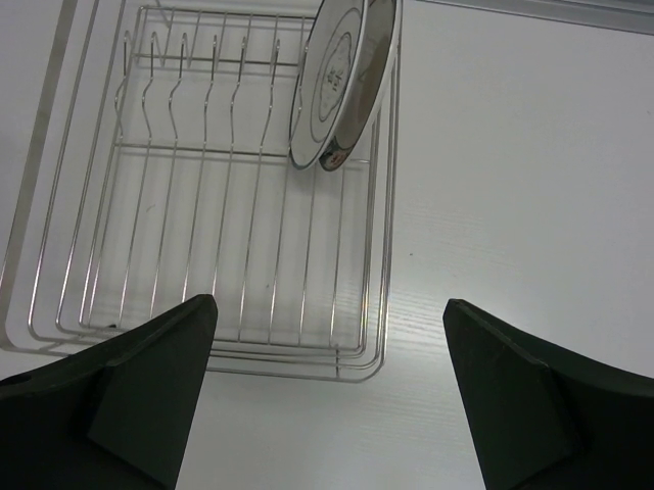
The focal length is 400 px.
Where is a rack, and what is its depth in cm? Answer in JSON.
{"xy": [178, 199], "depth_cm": 43.6}
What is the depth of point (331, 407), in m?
0.396
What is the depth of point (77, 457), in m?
0.070
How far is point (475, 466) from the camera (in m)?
0.385
